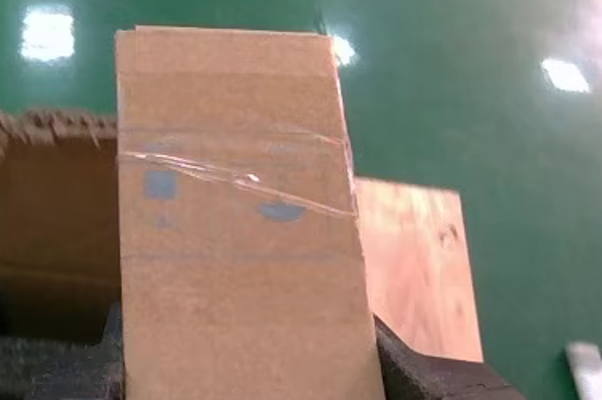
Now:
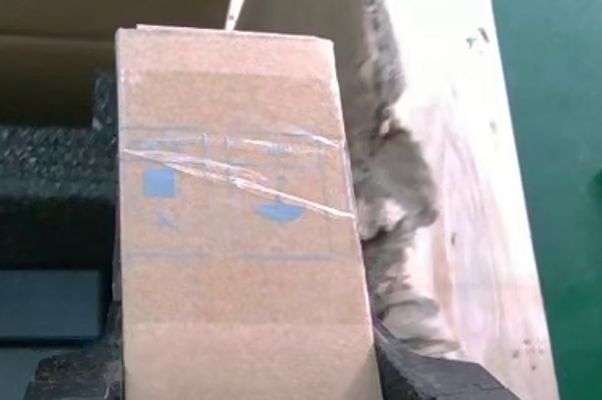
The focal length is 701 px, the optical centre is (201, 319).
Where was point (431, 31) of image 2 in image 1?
[408, 225]
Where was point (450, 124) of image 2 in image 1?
[421, 306]
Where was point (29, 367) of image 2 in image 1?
out of view
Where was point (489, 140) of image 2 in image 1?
[455, 323]
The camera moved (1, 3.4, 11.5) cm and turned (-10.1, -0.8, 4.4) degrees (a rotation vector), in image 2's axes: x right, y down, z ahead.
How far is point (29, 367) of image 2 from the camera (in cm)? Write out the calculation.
In image 1: out of view, so can't triangulate
Depth ≈ 39.4 cm
